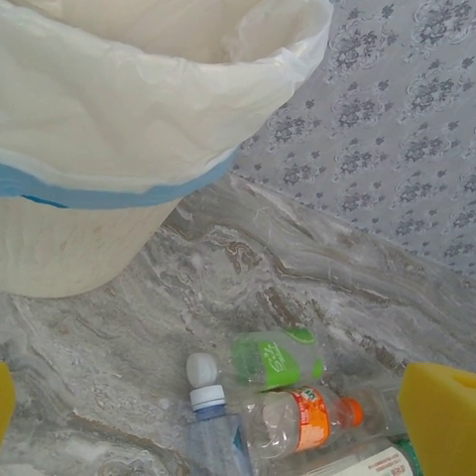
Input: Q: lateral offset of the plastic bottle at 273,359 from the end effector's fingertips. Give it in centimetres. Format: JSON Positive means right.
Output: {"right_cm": 6.9}
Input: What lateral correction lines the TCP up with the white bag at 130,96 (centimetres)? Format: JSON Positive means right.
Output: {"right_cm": -3.1}
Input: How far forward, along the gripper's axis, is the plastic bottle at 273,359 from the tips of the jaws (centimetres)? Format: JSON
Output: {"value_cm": 23.1}
